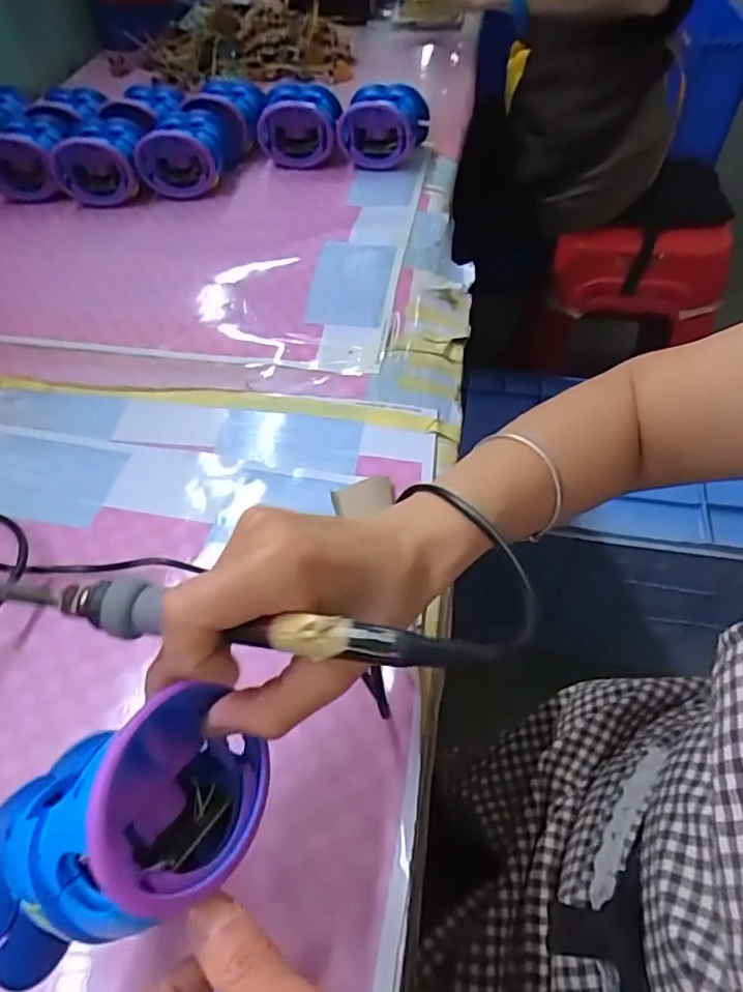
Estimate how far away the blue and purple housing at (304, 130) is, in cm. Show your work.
Opposite edges: (299, 81), (299, 169)
Actual size ~ 9.8 cm
Size in pixels = 169 - 81 = 88 px
Focal length ~ 620 px
Depth = focal length * actual size / size in pixels = 620 * 9.8 / 88 = 69.0 cm
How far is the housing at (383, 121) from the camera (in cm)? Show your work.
Opposite edges: (337, 128), (429, 128)
Actual size ~ 10.4 cm
Size in pixels = 429 - 337 = 92 px
Depth = focal length * actual size / size in pixels = 620 * 10.4 / 92 = 70.1 cm
